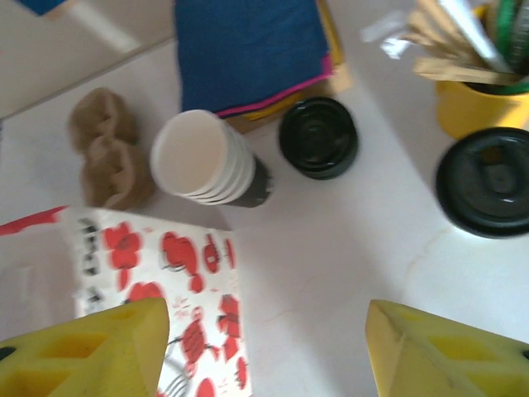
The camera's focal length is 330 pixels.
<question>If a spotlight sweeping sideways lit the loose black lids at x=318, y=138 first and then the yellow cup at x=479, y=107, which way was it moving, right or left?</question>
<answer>right</answer>
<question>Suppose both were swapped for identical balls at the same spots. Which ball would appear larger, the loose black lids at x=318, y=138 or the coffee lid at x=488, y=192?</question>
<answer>the coffee lid</answer>
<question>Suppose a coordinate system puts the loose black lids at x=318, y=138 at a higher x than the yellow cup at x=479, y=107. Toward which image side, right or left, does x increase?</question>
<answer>left</answer>
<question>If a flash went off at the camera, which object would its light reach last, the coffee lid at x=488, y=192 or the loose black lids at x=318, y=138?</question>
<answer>the loose black lids</answer>
